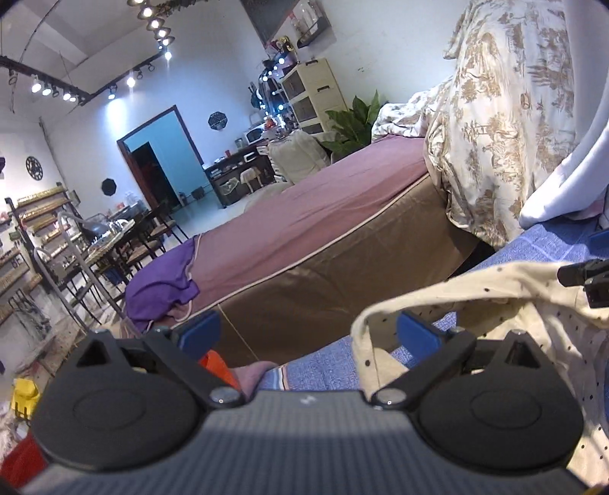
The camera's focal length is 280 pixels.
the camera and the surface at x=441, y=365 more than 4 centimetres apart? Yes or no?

yes

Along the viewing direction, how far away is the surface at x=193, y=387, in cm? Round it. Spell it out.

six centimetres

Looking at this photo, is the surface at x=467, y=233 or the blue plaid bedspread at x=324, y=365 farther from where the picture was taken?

the surface at x=467, y=233

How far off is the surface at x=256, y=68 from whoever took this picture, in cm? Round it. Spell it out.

three hundred fifty-nine centimetres

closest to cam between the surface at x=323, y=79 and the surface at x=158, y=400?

the surface at x=158, y=400

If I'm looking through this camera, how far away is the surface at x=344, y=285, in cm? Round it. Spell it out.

eighty-six centimetres

